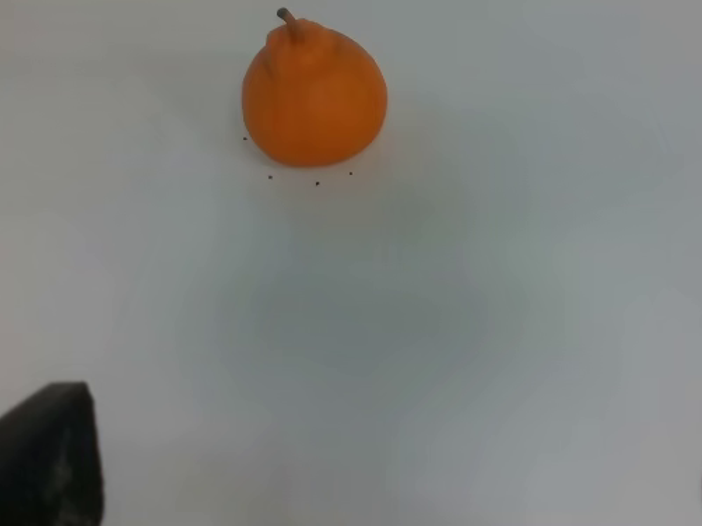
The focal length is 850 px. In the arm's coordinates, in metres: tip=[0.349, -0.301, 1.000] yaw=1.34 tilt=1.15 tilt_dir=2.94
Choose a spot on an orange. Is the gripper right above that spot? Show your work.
Orange: at (315, 100)
Where the gripper would land: below the image
Gap right in the image ≈ -0.035 m
Gap up in the image ≈ 0.306 m
Image right, in the arm's axes = (cos(yaw), sin(yaw)) = (cos(1.34), sin(1.34)) = (0.229, 0.973)
Image up, in the arm's axes = (-sin(yaw), cos(yaw)) = (-0.973, 0.229)
Move = gap right · image right + gap up · image up = -0.035 · (0.229, 0.973) + 0.306 · (-0.973, 0.229) = (-0.306, 0.036) m
New position = tip + move = (0.349, -0.301) + (-0.306, 0.036) = (0.043, -0.265) m
Length of the move = √((-0.306)² + 0.036²) = 0.308 m
Lined up (within 0.02 m)? 0.308 ≥ 0.02, so no
